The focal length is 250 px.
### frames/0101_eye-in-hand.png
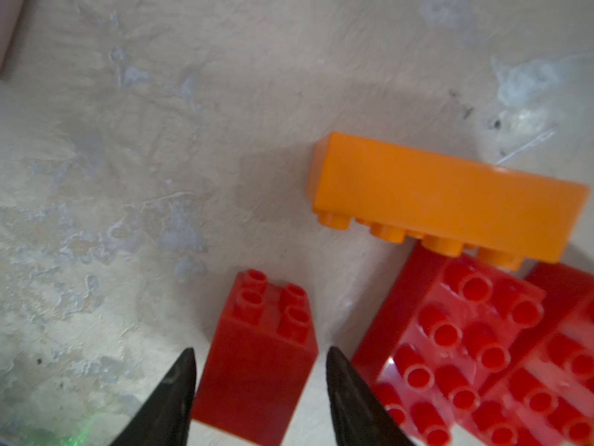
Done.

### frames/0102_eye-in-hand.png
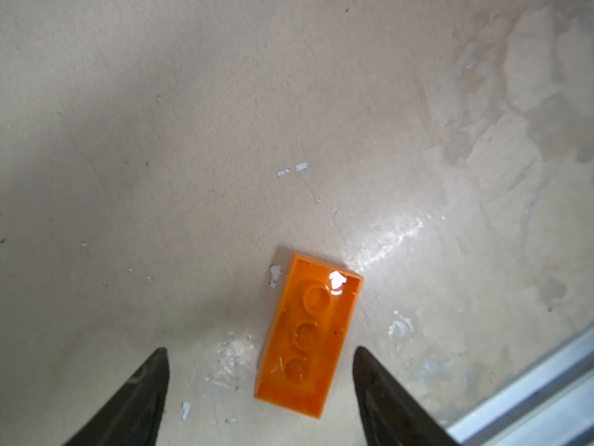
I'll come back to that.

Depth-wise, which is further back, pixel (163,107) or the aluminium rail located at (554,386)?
The aluminium rail located at (554,386).
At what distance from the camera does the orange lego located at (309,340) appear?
Roughly 0.116 metres.
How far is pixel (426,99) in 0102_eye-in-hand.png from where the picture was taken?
0.126 metres from the camera.
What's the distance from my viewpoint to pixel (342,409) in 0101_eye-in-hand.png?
Somewhere near 0.085 metres.
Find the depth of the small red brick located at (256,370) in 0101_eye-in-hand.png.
Close to 0.078 metres.
